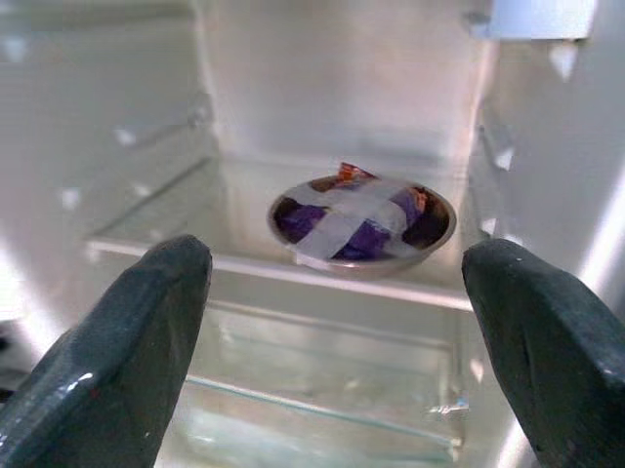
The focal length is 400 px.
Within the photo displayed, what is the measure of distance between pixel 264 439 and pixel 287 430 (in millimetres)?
55

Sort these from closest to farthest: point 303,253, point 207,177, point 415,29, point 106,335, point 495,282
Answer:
point 106,335, point 495,282, point 303,253, point 415,29, point 207,177

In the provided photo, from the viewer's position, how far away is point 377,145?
0.497 metres

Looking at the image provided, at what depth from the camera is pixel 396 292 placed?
0.966ft

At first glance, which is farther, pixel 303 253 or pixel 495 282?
pixel 303 253

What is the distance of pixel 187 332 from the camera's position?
0.085m

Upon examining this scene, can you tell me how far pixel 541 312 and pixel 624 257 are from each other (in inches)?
4.34

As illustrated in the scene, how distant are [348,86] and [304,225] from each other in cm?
21.5

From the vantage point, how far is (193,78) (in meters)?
0.518

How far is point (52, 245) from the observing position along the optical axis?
355 mm

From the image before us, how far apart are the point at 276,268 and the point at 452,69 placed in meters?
0.294

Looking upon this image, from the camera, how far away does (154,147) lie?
1.516 feet

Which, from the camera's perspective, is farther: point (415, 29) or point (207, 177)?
point (207, 177)

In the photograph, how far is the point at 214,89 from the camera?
516 millimetres

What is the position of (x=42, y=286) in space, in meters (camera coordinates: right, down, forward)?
(-0.241, 0.051, 0.352)

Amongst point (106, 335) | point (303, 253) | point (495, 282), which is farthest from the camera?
point (303, 253)

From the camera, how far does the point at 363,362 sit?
529 millimetres

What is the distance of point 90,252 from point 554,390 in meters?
0.415

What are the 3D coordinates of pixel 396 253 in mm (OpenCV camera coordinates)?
(66, 19, 310)

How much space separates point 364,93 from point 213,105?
8.20 inches

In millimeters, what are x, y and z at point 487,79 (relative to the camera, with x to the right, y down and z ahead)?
(186, -159, 418)

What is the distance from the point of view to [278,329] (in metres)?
0.558

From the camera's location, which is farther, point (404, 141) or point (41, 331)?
point (404, 141)
